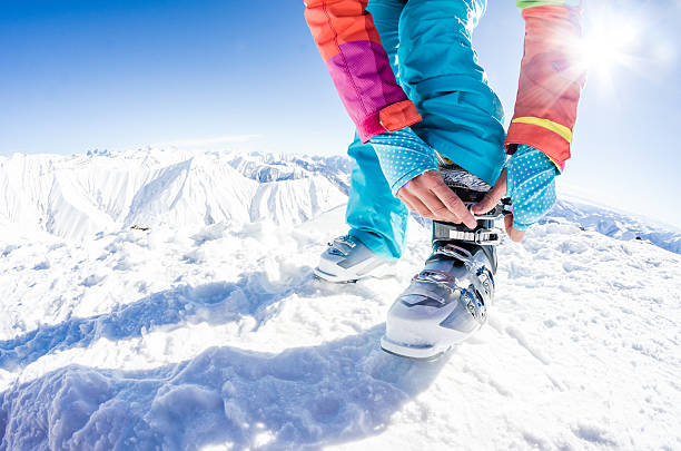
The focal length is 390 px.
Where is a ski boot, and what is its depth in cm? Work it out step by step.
Pixel: (447, 282)
Endpoints: (416, 358), (487, 186)
Size in pixels = √((487 - 416)² + (358 - 186)²) = 186 px
Actual size ≈ 33.0 cm
Depth = focal length × actual size / size in pixels = 390 × 33.0 / 186 = 69.2 cm
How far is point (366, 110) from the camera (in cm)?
68.6
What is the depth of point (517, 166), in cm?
65.0
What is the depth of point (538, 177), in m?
0.645
